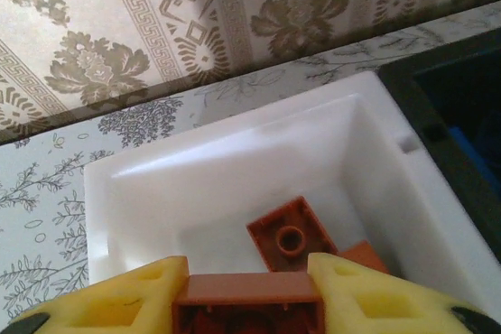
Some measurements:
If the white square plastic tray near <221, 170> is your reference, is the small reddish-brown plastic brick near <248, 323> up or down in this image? down
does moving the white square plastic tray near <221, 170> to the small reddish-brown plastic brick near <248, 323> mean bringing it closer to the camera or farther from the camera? closer
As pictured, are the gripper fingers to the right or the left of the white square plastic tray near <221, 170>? right
